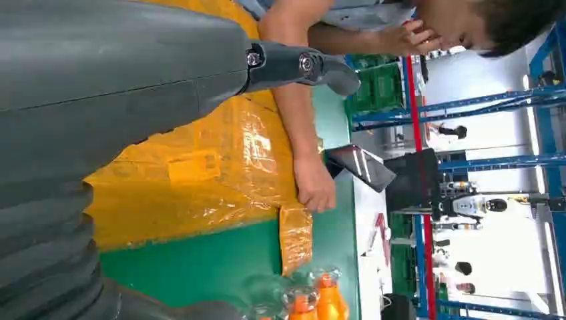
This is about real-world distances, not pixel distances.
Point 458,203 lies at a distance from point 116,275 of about 419 cm.
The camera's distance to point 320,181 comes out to 52 cm.
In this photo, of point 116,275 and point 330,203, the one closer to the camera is point 116,275.
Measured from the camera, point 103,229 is 23 cm away.
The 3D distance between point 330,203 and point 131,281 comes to 37 cm.
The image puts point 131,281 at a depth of 25 cm.
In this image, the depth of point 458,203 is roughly 368 cm.
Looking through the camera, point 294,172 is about 52 cm away.
